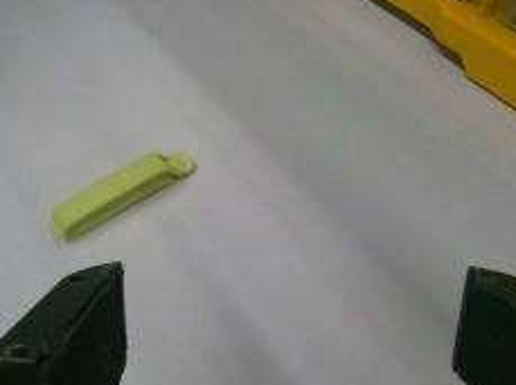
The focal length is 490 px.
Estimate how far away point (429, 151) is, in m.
0.223
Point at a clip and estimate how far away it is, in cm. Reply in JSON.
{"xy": [118, 192], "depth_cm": 20.9}
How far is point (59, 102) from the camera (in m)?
0.259
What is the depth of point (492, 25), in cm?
23.2
